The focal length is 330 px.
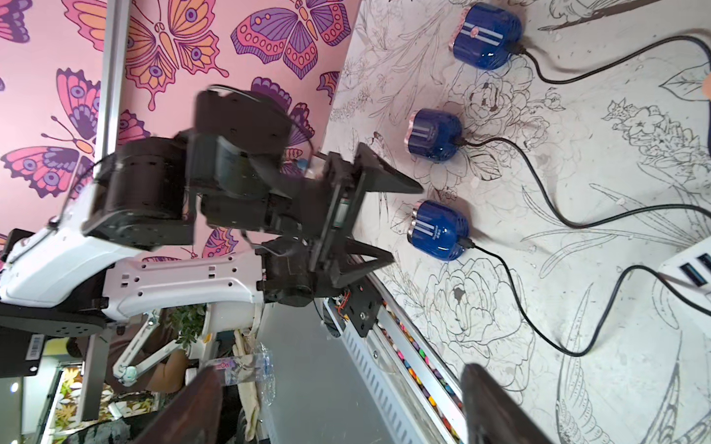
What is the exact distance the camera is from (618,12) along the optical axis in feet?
0.867

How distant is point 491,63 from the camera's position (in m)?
0.339

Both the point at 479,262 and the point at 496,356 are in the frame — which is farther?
the point at 479,262

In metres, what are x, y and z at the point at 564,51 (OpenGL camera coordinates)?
(0.186, 0.143, -0.297)

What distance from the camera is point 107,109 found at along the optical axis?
56.5cm

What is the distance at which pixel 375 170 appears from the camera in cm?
29.7

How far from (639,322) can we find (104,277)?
53.2 centimetres

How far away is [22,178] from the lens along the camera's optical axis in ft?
1.875

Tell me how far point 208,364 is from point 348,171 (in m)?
0.661

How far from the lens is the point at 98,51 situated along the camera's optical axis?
0.537 metres

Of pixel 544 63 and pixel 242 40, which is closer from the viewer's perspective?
pixel 544 63

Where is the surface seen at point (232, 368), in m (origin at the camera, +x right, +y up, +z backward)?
(-0.304, -0.332, -0.834)

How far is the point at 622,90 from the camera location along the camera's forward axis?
0.260 metres

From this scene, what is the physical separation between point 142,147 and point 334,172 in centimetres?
16.8

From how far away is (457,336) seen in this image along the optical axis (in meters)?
0.381

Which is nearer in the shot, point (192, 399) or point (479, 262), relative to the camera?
point (192, 399)

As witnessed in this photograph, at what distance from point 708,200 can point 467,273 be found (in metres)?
0.193
